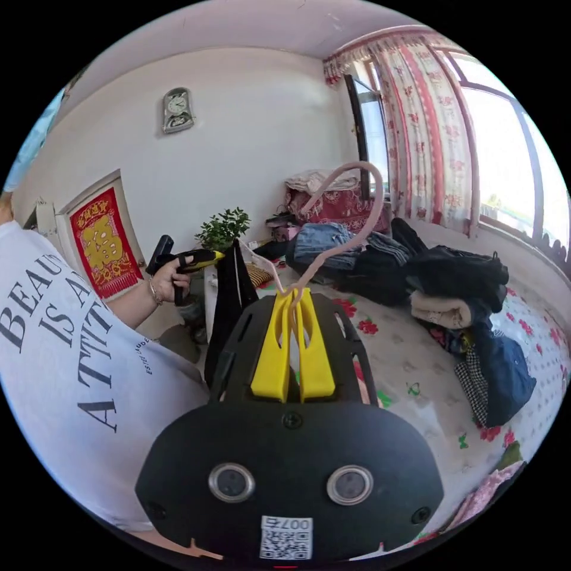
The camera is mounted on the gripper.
If you stretched a string from point (407, 229) straight to point (170, 217), how long would it be?
Options: 5.25 m | 2.07 m | 8.36 m | 3.30 m
2.07 m
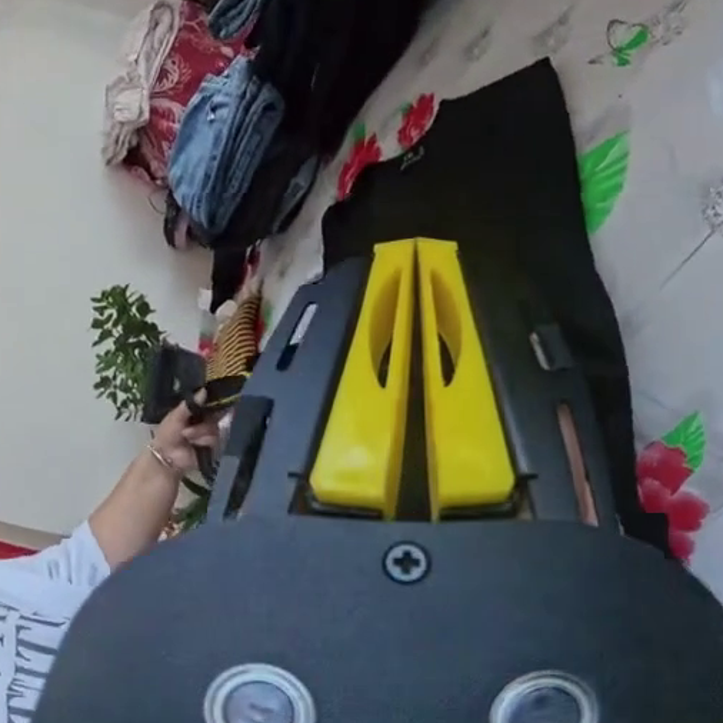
If you stretched a string from point (105, 183) straight to point (602, 277), how long would it be?
Options: 1.32 m | 2.11 m | 3.36 m
2.11 m
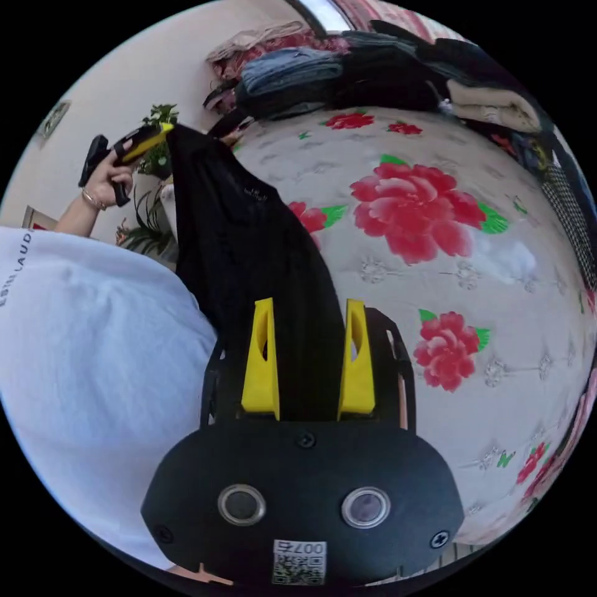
If you stretched a string from point (387, 189) straight to point (395, 277), how long would it be?
Options: 0.31 m | 0.10 m | 0.18 m
0.18 m
